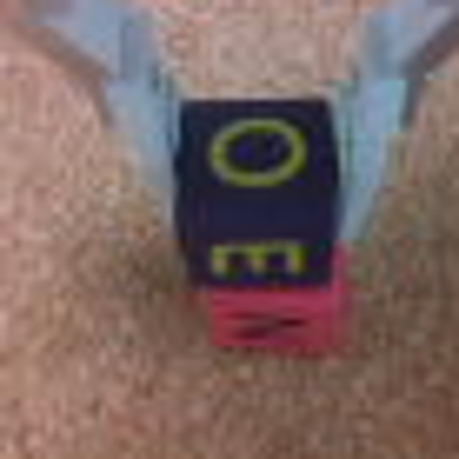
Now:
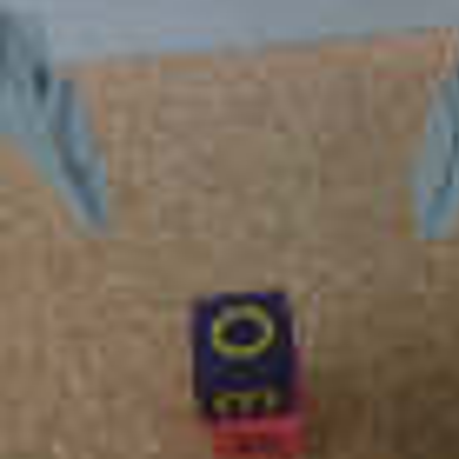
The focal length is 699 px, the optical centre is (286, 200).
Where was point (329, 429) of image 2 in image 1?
[372, 319]
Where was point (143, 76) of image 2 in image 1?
out of view
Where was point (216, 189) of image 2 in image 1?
[236, 11]
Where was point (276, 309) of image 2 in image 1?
[312, 124]
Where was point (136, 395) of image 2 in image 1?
[110, 258]
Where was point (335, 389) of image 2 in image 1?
[384, 268]
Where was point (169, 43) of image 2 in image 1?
out of view
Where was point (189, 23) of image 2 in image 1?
out of view
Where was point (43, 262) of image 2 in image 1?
[1, 85]
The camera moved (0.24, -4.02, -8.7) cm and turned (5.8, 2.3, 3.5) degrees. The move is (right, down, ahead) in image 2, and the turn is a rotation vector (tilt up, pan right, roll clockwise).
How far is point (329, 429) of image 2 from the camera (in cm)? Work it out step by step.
Same point in image 1: (372, 319)
Lens distortion: small
Without the rotation = (372, 319) rotated by (-5.8, -2.3, -3.5) degrees = (355, 388)
Parallax in y = 388 − 429 = -41 px
Pixels from centre = 388 − 200 = 188 px
Depth = (focal length × move down − pixels from centre × move ahead) ÷ parallax = (699 × (-4.02) − 188 × (-8.7)) ÷ (-41) = (-2809.98 − (-1635.6)) ÷ (-41) = -1174.38 ÷ (-41) = 28.6 cm
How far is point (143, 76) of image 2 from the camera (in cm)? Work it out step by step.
Same point in image 1: out of view, so can't triangulate
Depth ≈ 43.4 cm
